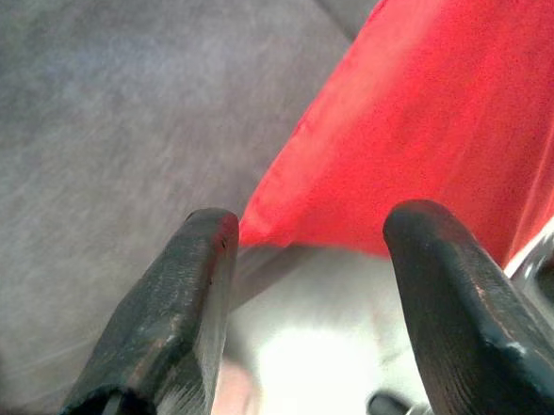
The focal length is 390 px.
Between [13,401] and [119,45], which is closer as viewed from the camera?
[13,401]

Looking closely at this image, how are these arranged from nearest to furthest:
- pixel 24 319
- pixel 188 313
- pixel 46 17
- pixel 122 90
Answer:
1. pixel 188 313
2. pixel 24 319
3. pixel 122 90
4. pixel 46 17

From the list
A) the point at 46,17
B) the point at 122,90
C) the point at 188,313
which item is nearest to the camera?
the point at 188,313

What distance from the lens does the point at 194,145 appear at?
39.6 cm

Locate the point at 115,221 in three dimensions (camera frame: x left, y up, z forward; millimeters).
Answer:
(159, -14, 380)

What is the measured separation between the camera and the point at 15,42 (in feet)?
1.551

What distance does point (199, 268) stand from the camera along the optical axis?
67 mm

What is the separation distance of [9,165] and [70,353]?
0.205 m

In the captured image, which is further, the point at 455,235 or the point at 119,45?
the point at 119,45

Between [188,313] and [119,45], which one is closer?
[188,313]

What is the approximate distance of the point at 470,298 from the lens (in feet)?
0.198

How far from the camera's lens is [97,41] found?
45.2 centimetres

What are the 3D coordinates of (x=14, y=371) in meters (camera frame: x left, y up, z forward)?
(0.246, -0.154, 0.366)

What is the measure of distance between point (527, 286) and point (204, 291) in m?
0.383

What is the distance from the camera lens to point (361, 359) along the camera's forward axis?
63.5 centimetres

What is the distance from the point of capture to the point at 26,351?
0.365m

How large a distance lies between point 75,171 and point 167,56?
6.35 inches

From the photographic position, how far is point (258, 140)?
0.399 m

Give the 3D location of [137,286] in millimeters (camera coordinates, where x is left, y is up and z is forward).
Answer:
(24, -13, 66)

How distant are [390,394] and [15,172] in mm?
635

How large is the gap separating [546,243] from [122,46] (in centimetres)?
49.5

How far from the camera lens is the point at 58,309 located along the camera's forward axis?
0.367 m

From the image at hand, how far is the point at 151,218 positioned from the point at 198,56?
0.190 metres
